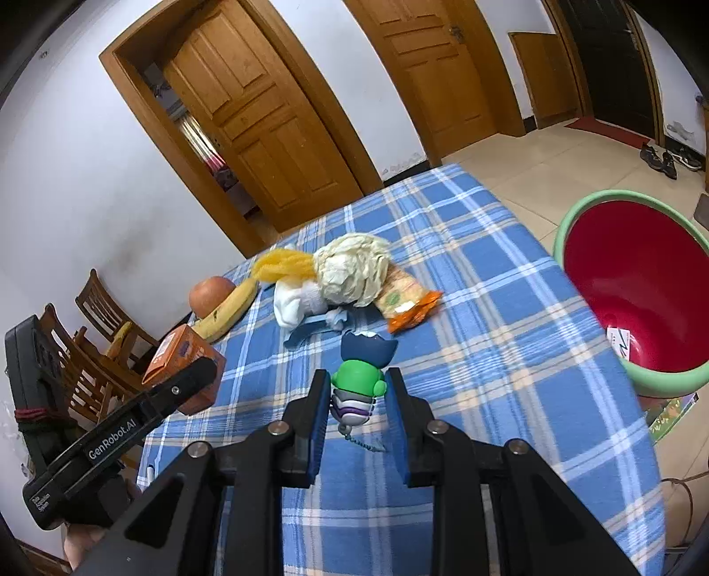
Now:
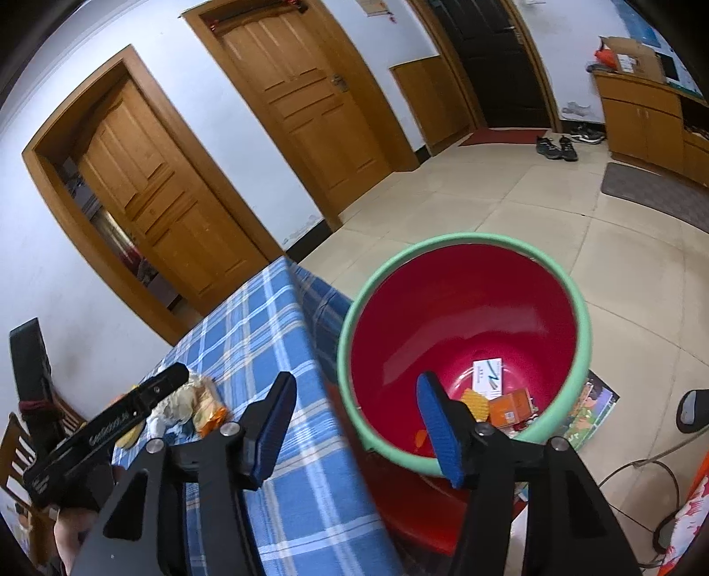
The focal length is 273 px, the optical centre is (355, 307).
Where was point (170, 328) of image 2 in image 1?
[244, 235]
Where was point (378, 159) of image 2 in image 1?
[485, 116]
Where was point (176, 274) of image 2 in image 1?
[258, 185]
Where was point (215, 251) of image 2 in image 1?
[306, 168]
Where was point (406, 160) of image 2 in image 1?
[514, 124]
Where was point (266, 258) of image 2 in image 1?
[359, 185]
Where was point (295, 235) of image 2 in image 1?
[395, 167]
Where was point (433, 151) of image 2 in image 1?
[540, 124]
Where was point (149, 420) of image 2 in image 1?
[284, 300]
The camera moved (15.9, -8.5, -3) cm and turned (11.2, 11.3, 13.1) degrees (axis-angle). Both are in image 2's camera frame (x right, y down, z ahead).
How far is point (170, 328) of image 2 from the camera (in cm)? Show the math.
Match in image 1: (244, 235)
Lens distortion: too large to triangulate
Depth ≈ 144.6 cm
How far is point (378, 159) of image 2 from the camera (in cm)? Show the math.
Match in image 1: (485, 116)
Lens distortion: too large to triangulate
Depth ≈ 206.2 cm
